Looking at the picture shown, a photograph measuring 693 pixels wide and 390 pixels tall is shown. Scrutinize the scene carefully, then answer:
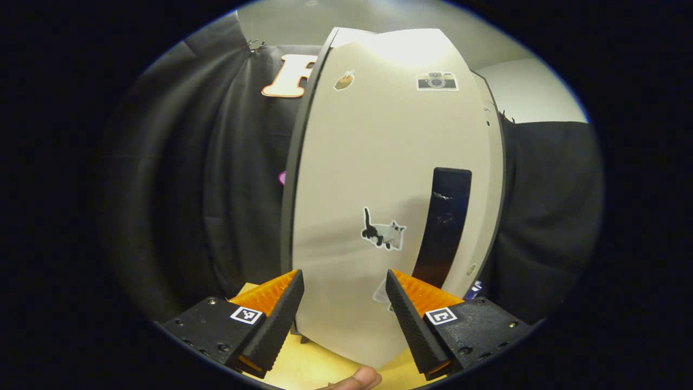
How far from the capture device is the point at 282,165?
1.966 feet

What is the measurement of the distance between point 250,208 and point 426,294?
661 millimetres

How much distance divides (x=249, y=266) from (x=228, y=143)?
591mm

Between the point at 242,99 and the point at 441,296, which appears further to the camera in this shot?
the point at 242,99

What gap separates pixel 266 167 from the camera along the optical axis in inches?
23.24

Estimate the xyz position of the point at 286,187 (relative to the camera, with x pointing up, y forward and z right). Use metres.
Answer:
(0.021, 0.263, -0.094)

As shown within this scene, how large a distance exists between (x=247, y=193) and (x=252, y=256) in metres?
0.308

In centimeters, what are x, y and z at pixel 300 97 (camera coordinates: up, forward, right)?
(44.2, 54.7, -17.6)

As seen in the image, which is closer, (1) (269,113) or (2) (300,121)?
(2) (300,121)

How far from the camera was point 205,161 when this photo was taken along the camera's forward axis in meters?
0.463

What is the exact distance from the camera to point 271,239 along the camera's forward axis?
641 millimetres

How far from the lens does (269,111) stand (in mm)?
542

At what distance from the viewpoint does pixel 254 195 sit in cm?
59.8

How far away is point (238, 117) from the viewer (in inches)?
20.37

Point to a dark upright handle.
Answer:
(443,225)

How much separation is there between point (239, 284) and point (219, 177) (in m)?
0.540

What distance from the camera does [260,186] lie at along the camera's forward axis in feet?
1.960

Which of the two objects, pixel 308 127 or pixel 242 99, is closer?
pixel 308 127
